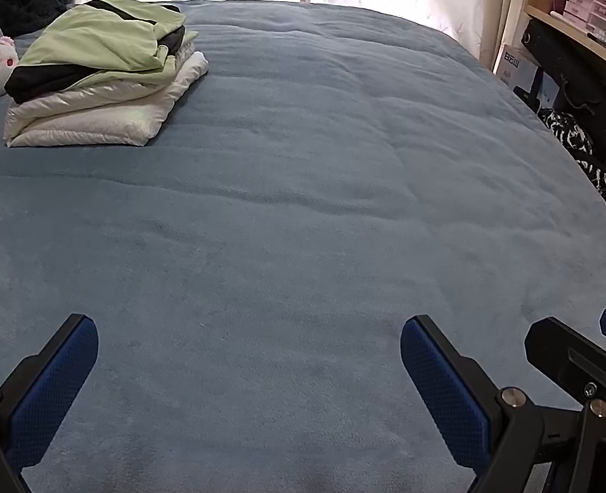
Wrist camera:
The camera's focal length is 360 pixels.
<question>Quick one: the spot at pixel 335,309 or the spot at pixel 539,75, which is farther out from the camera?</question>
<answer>the spot at pixel 539,75</answer>
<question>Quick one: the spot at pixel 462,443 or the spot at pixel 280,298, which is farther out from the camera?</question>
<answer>the spot at pixel 280,298</answer>
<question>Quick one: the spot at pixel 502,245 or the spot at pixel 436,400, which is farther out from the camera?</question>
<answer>the spot at pixel 502,245</answer>
